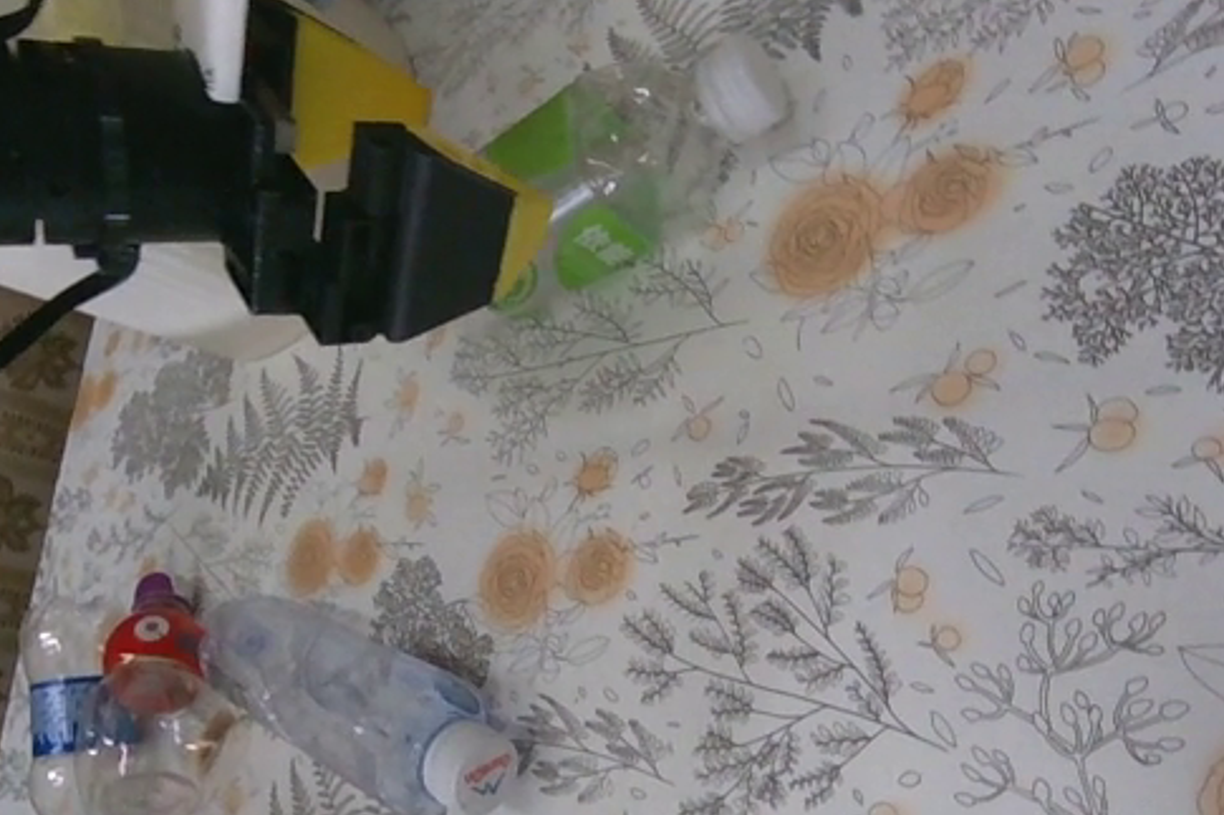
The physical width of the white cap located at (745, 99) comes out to 3.1 centimeters.
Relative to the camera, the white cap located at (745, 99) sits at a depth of 34.7 centimeters.
